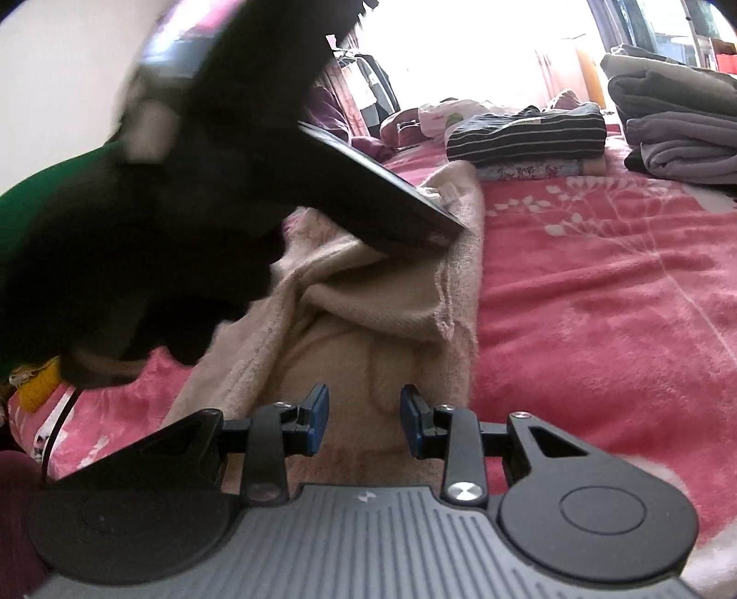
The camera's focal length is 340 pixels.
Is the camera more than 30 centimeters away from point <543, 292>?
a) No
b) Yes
a
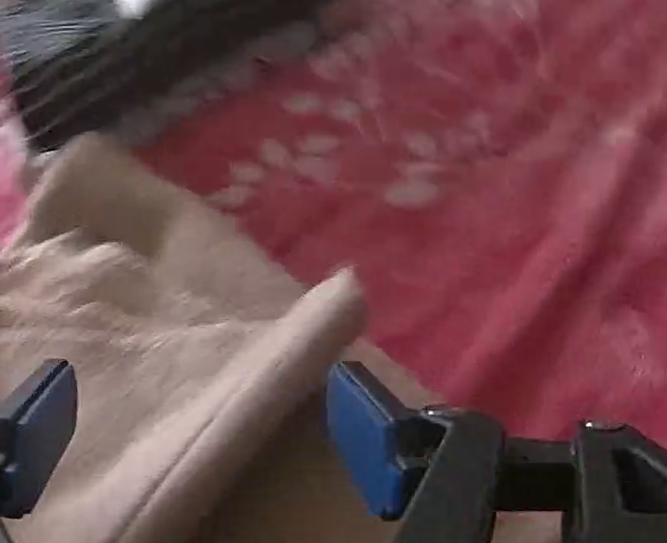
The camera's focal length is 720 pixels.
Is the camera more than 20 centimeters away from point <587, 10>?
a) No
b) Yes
b
